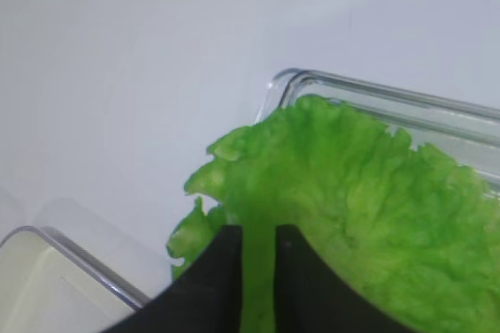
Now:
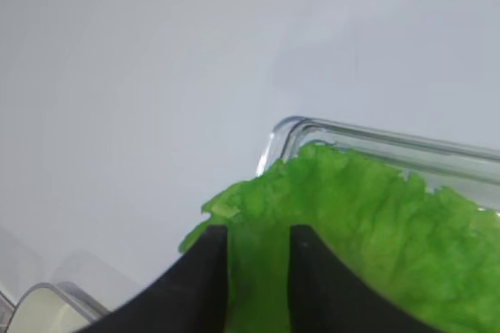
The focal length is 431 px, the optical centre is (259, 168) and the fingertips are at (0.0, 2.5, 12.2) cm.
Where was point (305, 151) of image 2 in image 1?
[302, 102]
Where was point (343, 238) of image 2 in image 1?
[331, 186]
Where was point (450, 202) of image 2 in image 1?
[431, 158]
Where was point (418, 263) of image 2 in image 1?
[398, 212]
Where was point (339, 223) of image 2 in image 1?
[328, 172]
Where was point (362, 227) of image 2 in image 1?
[349, 177]
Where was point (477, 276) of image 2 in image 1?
[451, 224]
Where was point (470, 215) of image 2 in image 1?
[448, 171]
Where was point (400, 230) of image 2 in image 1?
[384, 182]
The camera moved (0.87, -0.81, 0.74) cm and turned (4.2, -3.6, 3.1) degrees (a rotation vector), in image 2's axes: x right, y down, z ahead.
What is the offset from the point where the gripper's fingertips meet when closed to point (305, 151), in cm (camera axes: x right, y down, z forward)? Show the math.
In image 1: (302, 102)
Lens distortion: small
With the camera's turn undone = (302, 102) rotated by (-4.2, 3.6, -3.1) degrees = (326, 131)
Parallax in x = 326 - 305 = 21 px
Pixels from centre = 326 - 259 = 67 px
Depth = (focal length × move right - pixels from centre × move ahead) / parallax = (431 × 0.87 - 67 × 0.74) / 21 = (374.97 - 49.58) / 21 = 325.39 / 21 = 15.5 cm
Right of the camera = (x - centre x) × depth / focal length = (305 - 259) × 15.5 / 431 = 1.7 cm
Down from the camera = (y - centre y) × depth / focal length = (151 - 168) × 15.5 / 431 = -0.6 cm
From the fingertips = (right, down, depth) - fingertips = (1.7, -0.6, 15.5) - (0.0, 2.5, 12.2) = (1.7, -3.1, 3.3) cm
Would closing now pinch that exact spot? no
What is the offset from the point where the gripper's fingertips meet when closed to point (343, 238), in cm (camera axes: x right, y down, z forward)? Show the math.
In image 1: (331, 186)
Lens distortion: small
With the camera's turn undone = (331, 186) rotated by (-4.2, 3.6, -3.1) degrees = (361, 213)
Parallax in y = 213 - 238 = -25 px
Pixels from centre = 213 - 168 = 45 px
Depth = (focal length × move down - pixels from centre × move ahead) / parallax = (431 × (-0.81) - 45 × 0.74) / (-25) = (-349.11 - 33.3) / (-25) = -382.41 / (-25) = 15.3 cm
Right of the camera = (x - centre x) × depth / focal length = (343 - 259) × 15.3 / 431 = 3.0 cm
Down from the camera = (y - centre y) × depth / focal length = (238 - 168) × 15.3 / 431 = 2.5 cm
From the fingertips = (right, down, depth) - fingertips = (3.0, 2.5, 15.3) - (0.0, 2.5, 12.2) = (3.0, 0.0, 3.1) cm
Would closing now pinch that exact spot? no
